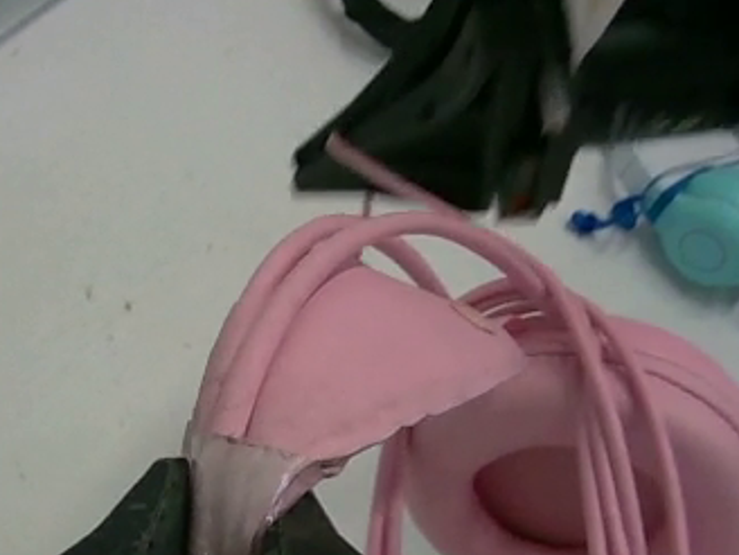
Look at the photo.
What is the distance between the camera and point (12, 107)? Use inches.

I'd estimate 24.0 in.

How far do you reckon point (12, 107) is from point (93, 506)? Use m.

Somewhere around 0.291 m.

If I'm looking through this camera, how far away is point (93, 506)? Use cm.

Around 50.2 cm.

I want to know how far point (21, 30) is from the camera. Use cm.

It's about 64.5 cm away.

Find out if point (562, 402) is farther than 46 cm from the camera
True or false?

false

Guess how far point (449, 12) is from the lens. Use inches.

It's 12.0 in away.

